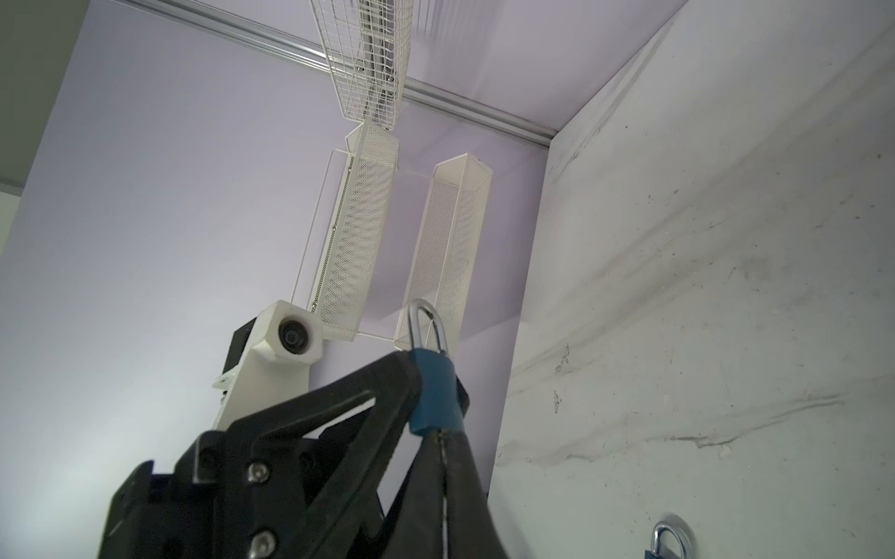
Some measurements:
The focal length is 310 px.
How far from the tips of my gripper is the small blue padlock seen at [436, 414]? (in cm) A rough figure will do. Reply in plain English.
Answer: The distance separating the small blue padlock seen at [436, 414] from the fingertips is 1 cm.
